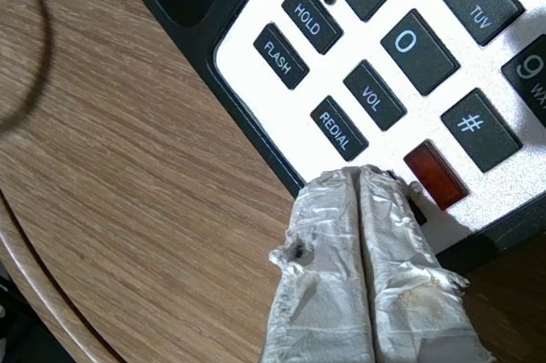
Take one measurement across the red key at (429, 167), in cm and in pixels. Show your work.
Actual size ≈ 1.5 cm
Edge pixels: (415, 148), (456, 202)
Apparent size = √((456 − 415)² + (202 − 148)²) = 68 px
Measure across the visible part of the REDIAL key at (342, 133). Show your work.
Actual size ≈ 1.4 cm
Edge pixels: (319, 105), (358, 153)
Apparent size = √((358 − 319)² + (153 − 105)²) = 62 px
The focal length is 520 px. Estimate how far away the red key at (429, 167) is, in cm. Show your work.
Distance from the camera = focal length × actual size / apparent size = 520 × 1.5 / 68 = 11.5 cm
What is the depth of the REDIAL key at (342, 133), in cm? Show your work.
Distance from the camera = focal length × actual size / apparent size = 520 × 1.4 / 62 = 11.7 cm
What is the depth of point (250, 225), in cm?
18.7
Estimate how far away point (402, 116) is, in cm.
11.2
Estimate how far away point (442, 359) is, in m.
0.081
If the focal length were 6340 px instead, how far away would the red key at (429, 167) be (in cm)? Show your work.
Distance from the camera = focal length × actual size / apparent size = 6340 × 1.5 / 68 = 139.9 cm
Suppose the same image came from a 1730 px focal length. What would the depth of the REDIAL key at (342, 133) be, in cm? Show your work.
Distance from the camera = focal length × actual size / apparent size = 1730 × 1.4 / 62 = 39.1 cm
